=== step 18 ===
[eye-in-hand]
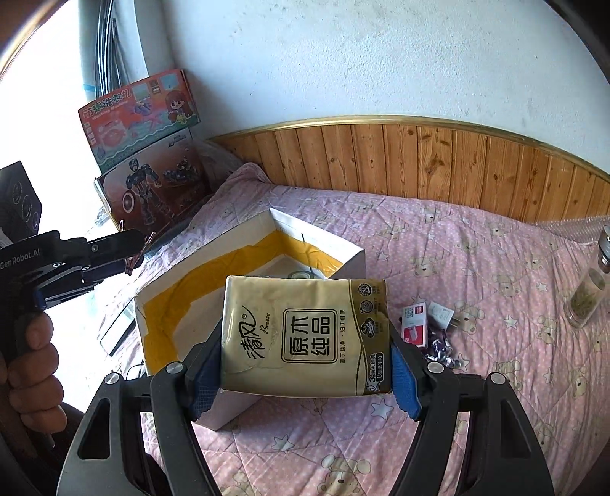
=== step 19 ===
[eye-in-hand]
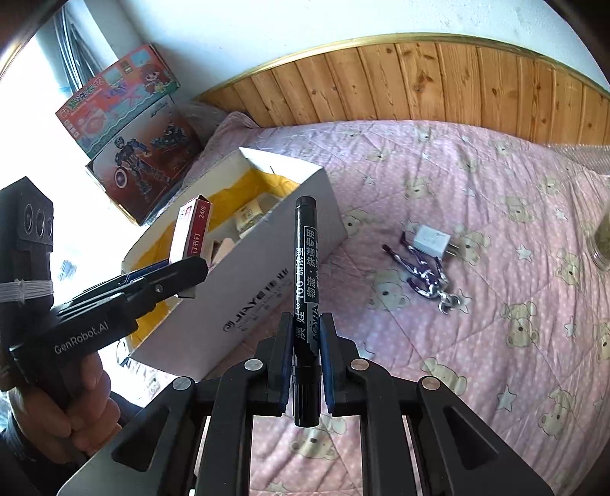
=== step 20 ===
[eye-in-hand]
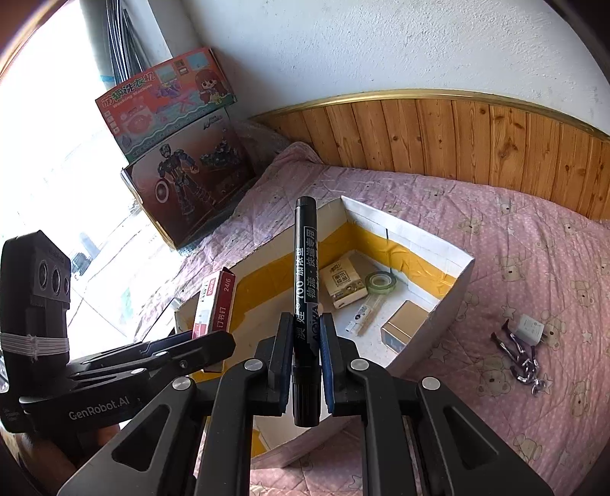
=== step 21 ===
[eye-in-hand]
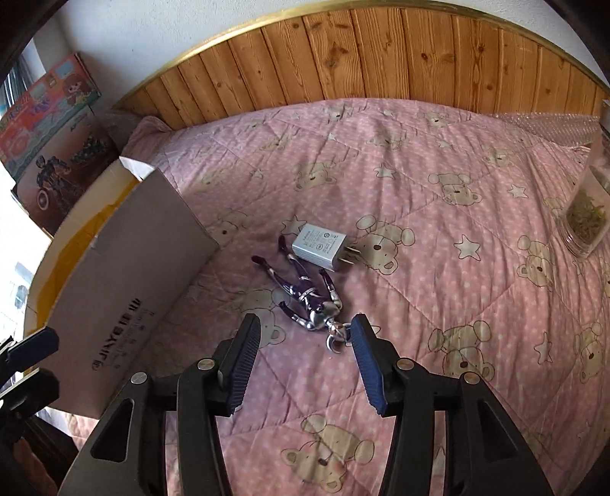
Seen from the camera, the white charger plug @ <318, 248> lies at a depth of 19.8 cm.
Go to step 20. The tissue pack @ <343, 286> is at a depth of 34.5 cm.
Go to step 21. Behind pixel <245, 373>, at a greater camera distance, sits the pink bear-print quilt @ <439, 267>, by 9.5 cm.
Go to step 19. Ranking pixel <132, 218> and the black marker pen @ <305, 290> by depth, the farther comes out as pixel <132, 218>.
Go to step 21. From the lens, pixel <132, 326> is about 18.7 cm away.
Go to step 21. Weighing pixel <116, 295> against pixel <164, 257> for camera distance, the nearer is pixel <116, 295>.
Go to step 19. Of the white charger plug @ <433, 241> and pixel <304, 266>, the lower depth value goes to pixel <304, 266>.
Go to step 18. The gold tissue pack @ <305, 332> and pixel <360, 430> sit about 22.9 cm from each other.
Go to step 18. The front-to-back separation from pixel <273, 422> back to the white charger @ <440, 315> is 4.9 cm.
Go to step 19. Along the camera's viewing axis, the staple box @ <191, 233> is 14.4 cm out.
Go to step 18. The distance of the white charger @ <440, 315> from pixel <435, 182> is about 38.9 cm.
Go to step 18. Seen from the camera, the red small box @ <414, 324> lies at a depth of 29.4 cm.
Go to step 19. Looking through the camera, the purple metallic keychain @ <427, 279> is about 23.7 cm away.
